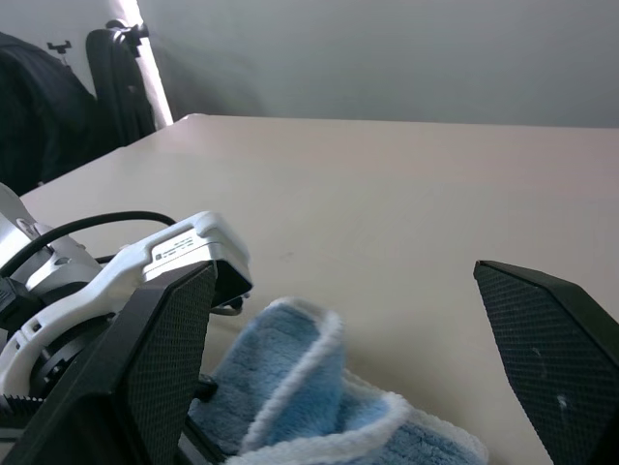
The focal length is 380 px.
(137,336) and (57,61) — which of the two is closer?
(137,336)

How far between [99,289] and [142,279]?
0.02 m

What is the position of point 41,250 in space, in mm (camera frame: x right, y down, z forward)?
(-148, 10, 212)

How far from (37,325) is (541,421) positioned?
0.19 m

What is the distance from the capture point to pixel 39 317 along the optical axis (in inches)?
6.71

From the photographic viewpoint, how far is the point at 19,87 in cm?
83.8

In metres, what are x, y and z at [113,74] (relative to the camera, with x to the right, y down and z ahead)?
(-0.454, -0.377, 0.897)

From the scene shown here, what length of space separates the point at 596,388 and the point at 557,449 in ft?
0.05

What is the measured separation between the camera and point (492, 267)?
3.72 inches

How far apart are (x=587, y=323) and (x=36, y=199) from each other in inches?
28.73

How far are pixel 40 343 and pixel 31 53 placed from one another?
3.265 ft

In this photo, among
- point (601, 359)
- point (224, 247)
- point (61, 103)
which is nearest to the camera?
point (601, 359)

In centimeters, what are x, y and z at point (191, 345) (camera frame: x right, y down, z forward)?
(-2.5, 2.5, 8.4)

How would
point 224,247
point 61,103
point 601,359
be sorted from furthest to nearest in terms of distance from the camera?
point 61,103, point 224,247, point 601,359

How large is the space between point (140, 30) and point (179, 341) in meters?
1.06

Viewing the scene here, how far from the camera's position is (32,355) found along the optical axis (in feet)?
0.54

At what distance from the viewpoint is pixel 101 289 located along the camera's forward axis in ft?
0.56

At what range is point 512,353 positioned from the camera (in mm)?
85

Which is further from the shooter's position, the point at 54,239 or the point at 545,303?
the point at 54,239

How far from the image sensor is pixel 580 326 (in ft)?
0.21

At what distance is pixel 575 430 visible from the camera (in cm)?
6.5

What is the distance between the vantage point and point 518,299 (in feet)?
0.27

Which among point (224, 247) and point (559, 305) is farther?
point (224, 247)
